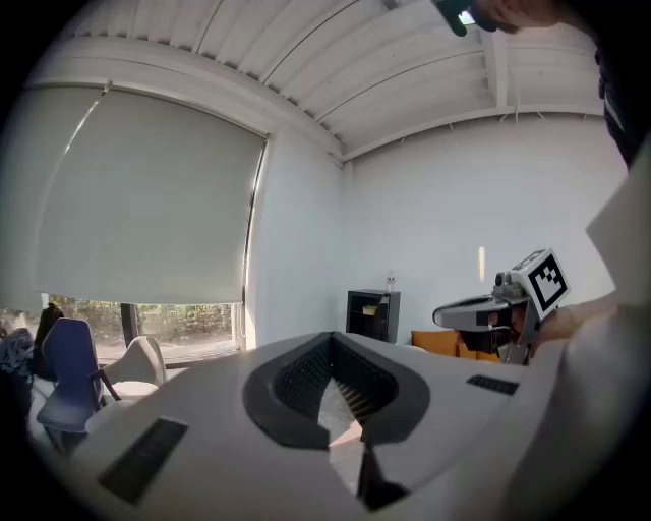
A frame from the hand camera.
Q: the depth at pixel (380, 130)?
A: 1.39 meters
Q: Not the pixel distance, the real one: how far is pixel (390, 137) from pixel (437, 173)?
A: 0.66 meters
Q: What's the depth of pixel (212, 228) in this frame?
A: 1.00 meters
Q: Which one's nearer, pixel (394, 325) or pixel (334, 157)?
A: Pixel (394, 325)
Q: Identify whichever of pixel (390, 137) and pixel (437, 173) lies farther from the camera.
A: Pixel (390, 137)
Q: Tell me the distance from the camera to pixel (307, 242).
A: 1.45 meters
Q: Using depth, how far is pixel (212, 228) from pixel (307, 242)?
A: 0.83 meters
